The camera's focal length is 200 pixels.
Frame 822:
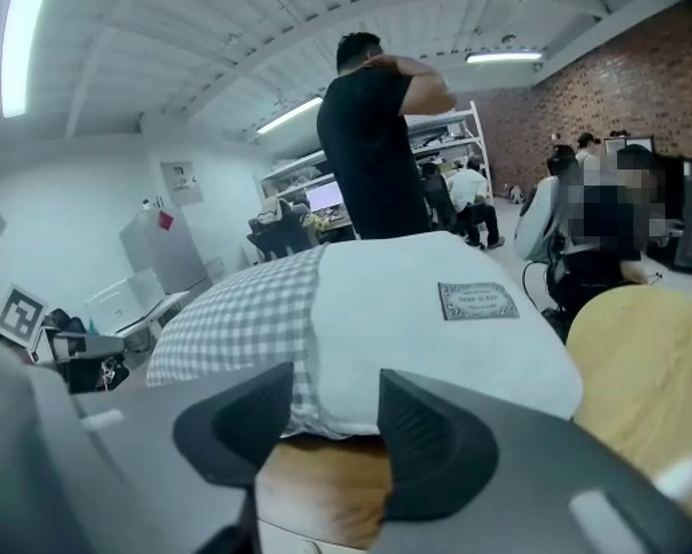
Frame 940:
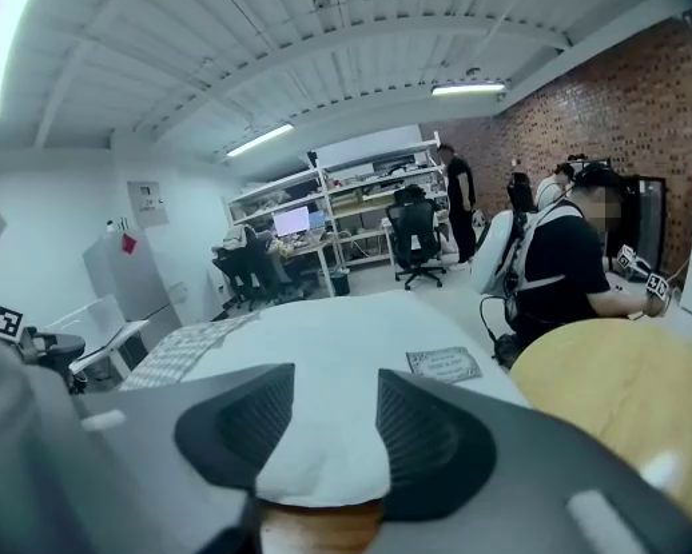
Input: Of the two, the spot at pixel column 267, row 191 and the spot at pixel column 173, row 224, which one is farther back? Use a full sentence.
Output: Of the spot at pixel column 267, row 191 and the spot at pixel column 173, row 224, the more distant from the viewpoint is the spot at pixel column 267, row 191.
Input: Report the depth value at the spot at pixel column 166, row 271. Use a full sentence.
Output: The distance between the lens and the spot at pixel column 166, row 271 is 6.5 ft.
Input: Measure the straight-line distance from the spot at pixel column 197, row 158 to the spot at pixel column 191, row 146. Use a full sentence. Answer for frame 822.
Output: The spot at pixel column 197, row 158 and the spot at pixel column 191, row 146 sit about 0.7 ft from each other.
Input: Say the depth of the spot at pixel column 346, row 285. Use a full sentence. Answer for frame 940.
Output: The camera is separated from the spot at pixel column 346, row 285 by 8.8 ft.
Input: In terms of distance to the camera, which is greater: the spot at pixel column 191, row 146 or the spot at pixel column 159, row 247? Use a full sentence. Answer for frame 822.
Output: Between the spot at pixel column 159, row 247 and the spot at pixel column 191, row 146, the one that lies farther from the camera is the spot at pixel column 191, row 146.
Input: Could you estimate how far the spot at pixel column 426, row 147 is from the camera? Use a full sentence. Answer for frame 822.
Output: The spot at pixel column 426, row 147 appears at a camera distance of 8.9 ft.
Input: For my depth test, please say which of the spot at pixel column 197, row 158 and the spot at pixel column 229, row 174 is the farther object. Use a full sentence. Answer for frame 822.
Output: Measured from the camera, the farther of the spot at pixel column 197, row 158 and the spot at pixel column 229, row 174 is the spot at pixel column 229, row 174.
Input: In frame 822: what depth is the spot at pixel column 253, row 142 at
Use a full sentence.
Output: Relative to the camera, the spot at pixel column 253, row 142 sits at a depth of 11.8 ft.
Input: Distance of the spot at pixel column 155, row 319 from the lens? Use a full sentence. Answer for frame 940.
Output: As far as I can tell, the spot at pixel column 155, row 319 is 4.8 ft from the camera.
